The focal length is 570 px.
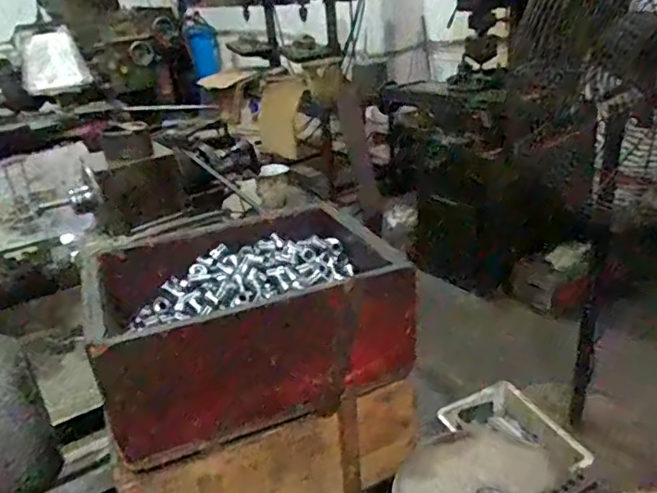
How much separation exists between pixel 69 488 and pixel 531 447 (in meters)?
0.63

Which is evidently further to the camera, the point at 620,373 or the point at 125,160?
the point at 620,373

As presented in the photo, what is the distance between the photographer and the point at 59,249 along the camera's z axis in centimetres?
122.6

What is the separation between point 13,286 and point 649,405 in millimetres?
1972

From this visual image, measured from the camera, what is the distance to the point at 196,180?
1314mm

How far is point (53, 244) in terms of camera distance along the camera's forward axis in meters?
1.26

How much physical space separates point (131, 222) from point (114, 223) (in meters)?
0.04

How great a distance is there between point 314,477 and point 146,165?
2.699 feet

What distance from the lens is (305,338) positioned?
636 mm

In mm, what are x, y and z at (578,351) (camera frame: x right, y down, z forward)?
(884, 372, 2029)

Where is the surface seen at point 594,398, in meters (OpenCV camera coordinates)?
(0.893, 0.511, 1.930)

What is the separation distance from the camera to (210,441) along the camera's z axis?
0.62m

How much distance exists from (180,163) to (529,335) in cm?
143.2

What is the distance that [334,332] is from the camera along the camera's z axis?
0.64 metres

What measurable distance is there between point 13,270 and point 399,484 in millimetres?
937

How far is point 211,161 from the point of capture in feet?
4.61

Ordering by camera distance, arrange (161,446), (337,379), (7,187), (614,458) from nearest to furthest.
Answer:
(161,446), (337,379), (614,458), (7,187)

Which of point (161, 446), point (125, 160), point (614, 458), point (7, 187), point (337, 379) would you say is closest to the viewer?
point (161, 446)

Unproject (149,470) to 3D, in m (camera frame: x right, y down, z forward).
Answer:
(-0.188, 0.234, 0.601)

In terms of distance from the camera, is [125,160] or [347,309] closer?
[347,309]

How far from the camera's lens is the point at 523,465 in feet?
2.00

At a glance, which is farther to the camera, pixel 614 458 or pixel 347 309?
pixel 614 458

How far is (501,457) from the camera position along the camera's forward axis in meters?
0.61
